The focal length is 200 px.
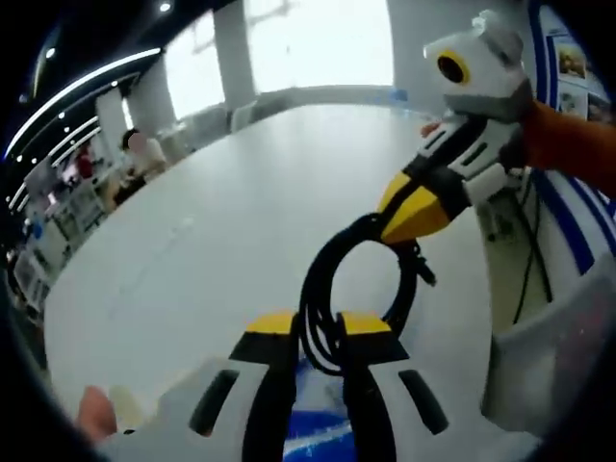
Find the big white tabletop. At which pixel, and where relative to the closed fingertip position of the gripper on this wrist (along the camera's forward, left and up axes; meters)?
(220, 241), offset (0.222, 0.172, 0.023)

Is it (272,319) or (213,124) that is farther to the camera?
(213,124)

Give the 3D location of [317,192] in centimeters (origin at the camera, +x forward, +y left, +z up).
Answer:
(43.4, -0.2, 7.1)

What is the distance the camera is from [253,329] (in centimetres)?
8.9

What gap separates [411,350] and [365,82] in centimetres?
226.6

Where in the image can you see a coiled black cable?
(332, 289)

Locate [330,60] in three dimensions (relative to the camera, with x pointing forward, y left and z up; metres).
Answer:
(1.662, -0.155, 1.786)

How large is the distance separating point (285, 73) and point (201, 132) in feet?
4.035

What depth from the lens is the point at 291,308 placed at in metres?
0.238

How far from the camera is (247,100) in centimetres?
233.9

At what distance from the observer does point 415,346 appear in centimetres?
17.8

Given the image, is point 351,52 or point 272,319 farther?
point 351,52

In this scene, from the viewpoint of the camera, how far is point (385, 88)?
163.5cm

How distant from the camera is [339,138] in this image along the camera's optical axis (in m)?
0.733

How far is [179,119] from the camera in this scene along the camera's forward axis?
3045 mm

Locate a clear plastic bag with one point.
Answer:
(552, 367)

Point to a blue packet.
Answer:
(313,423)

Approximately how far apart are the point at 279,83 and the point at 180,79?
232.4 centimetres

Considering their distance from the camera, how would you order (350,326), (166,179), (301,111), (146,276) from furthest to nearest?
1. (301,111)
2. (166,179)
3. (146,276)
4. (350,326)

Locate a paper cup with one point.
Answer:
(122, 423)

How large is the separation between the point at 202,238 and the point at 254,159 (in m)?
0.384

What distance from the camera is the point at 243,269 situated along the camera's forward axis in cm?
29.1
